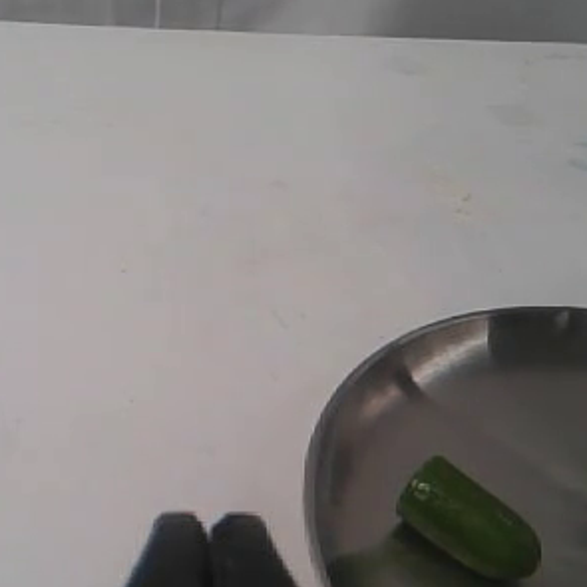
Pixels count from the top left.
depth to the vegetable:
0.313 meters.
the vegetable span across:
0.024 meters.
